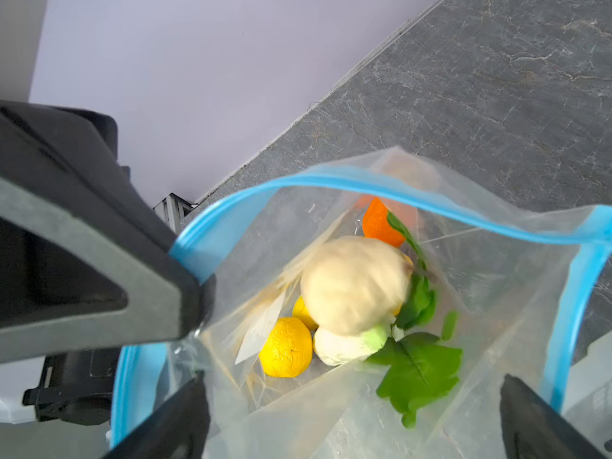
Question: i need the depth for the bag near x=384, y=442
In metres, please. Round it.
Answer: 0.29 m

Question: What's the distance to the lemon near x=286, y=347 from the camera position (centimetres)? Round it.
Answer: 31 cm

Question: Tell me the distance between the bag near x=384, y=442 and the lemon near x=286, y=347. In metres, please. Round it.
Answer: 0.12 m

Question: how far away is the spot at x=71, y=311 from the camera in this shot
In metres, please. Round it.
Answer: 0.10 m

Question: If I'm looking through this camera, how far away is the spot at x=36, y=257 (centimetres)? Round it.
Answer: 11 cm

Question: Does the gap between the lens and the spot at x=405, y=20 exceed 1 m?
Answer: no

